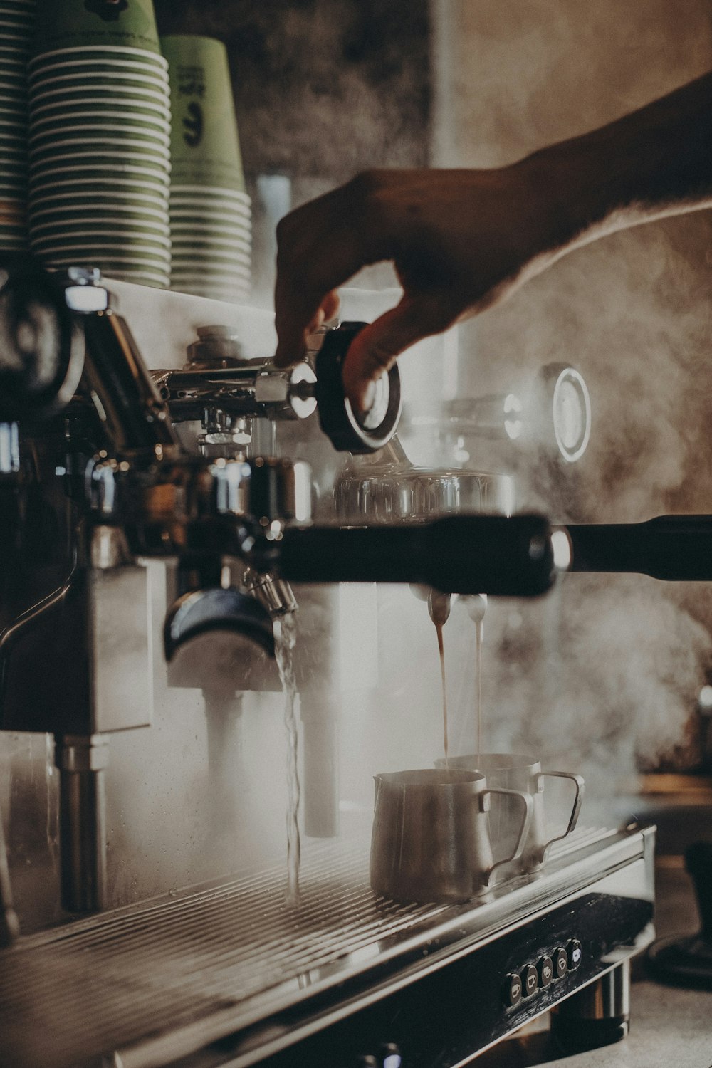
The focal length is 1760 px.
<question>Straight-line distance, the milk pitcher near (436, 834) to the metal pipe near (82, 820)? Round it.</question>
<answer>They're about 21 centimeters apart.</answer>
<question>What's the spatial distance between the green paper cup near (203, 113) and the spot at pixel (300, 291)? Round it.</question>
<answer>Around 34 centimeters, point to point.</answer>
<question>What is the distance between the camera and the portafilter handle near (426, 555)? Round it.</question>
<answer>It's roughly 69 centimeters from the lens.</answer>
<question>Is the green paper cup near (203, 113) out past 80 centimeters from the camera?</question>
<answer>yes</answer>
